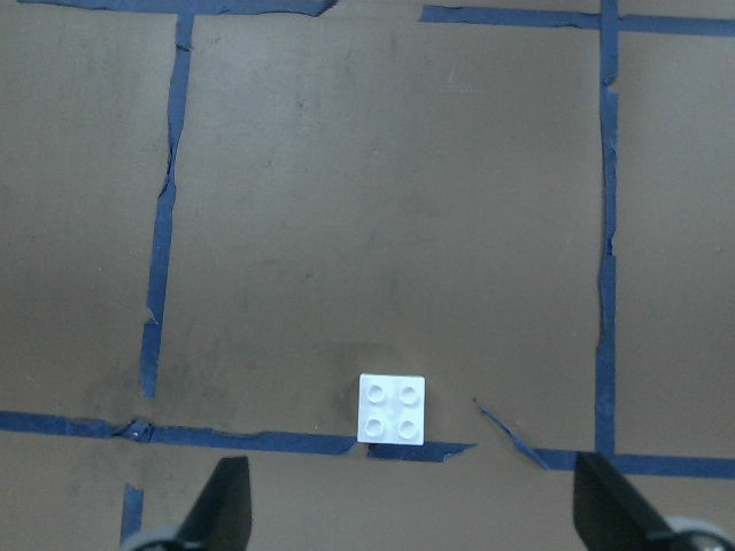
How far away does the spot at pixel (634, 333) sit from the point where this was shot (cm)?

It's 27.8 cm away.

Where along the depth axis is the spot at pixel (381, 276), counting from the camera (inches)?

11.2 in from the camera.

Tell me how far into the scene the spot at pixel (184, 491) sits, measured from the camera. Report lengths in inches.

The depth is 10.8 in.

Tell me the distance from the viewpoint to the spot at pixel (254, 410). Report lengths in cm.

It's roughly 27.9 cm from the lens.

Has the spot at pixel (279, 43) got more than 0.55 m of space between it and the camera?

No

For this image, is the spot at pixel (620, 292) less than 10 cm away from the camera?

No

